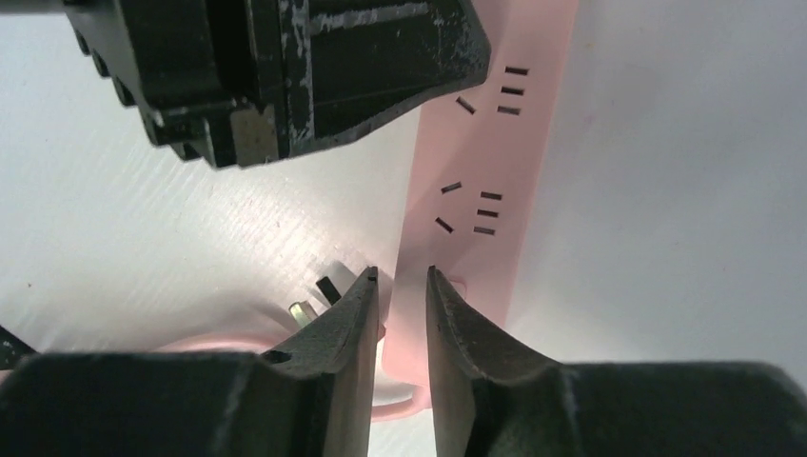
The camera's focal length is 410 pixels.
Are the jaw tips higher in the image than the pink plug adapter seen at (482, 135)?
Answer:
No.
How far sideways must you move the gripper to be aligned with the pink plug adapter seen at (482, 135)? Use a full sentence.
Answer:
Lining my fingers up with the pink plug adapter seen at (482, 135) takes a sideways move of 28 millimeters to the right.
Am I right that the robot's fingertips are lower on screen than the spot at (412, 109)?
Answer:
Yes.
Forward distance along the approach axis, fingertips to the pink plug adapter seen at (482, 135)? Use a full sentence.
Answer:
The forward distance from the fingertips along the approach axis to the pink plug adapter seen at (482, 135) is 35 millimeters.
